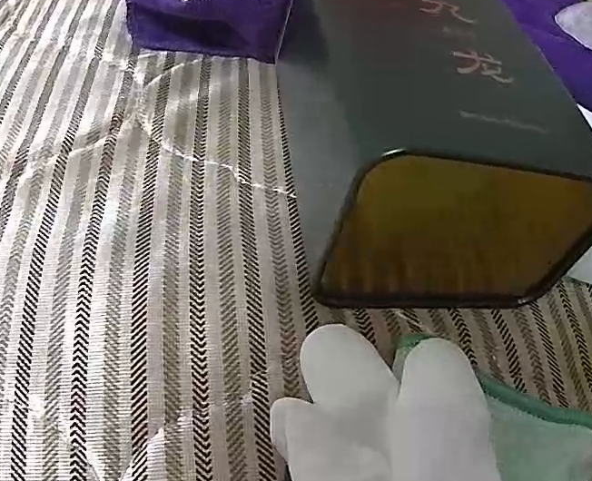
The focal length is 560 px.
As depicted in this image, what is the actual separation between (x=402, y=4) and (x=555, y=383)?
0.426 ft

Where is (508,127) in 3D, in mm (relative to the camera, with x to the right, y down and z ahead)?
(51, -29, 129)

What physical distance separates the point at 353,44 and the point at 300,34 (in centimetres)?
4.5

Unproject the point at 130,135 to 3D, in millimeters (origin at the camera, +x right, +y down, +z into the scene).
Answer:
(-59, -39, 193)

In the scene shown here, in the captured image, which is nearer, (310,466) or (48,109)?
(310,466)

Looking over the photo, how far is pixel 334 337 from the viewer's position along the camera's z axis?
137mm

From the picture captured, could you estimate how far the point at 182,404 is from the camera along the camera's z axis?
5.35 inches

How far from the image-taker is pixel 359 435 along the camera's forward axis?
10.1 cm

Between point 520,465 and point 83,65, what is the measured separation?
8.54 inches

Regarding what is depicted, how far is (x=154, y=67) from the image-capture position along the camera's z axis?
0.721 ft

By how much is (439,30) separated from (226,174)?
0.08 meters

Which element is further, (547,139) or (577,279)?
(577,279)

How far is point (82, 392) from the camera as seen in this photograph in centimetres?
13.2

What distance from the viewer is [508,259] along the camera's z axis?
153 millimetres

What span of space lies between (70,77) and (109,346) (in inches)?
4.88

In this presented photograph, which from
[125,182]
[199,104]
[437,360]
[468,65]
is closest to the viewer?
[437,360]

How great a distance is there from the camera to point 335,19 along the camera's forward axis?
152 mm

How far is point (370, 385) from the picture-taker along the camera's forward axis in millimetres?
117

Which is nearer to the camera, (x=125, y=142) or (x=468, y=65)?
(x=468, y=65)

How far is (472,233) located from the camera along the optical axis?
14.1 cm

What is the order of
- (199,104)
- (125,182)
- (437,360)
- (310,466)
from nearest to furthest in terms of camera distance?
1. (310,466)
2. (437,360)
3. (125,182)
4. (199,104)

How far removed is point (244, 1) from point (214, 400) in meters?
0.15

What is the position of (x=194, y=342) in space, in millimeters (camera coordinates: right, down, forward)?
(-27, 27, 147)
